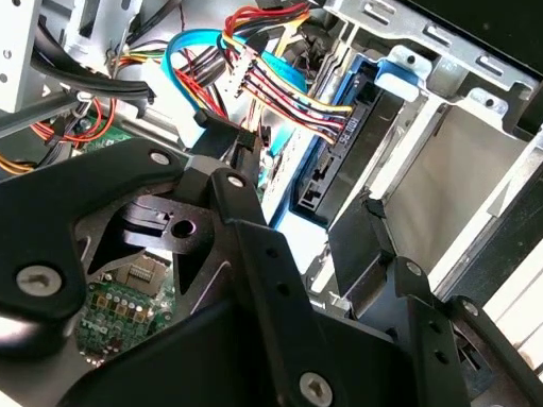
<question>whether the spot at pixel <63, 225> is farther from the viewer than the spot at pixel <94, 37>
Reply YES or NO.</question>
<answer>NO</answer>
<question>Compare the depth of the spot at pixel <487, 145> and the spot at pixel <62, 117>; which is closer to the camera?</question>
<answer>The spot at pixel <487, 145></answer>
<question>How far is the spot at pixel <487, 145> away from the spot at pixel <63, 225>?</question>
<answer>219 mm</answer>
